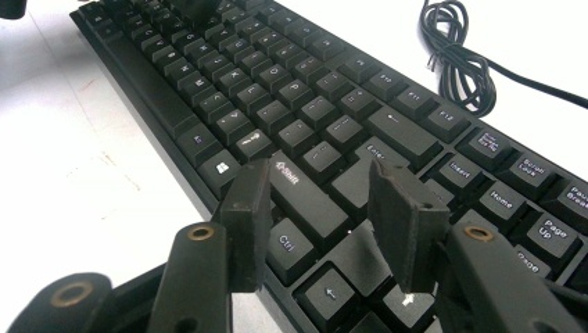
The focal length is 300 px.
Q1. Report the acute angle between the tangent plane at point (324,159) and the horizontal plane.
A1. approximately 1 degree

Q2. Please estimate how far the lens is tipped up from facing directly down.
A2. approximately 35 degrees

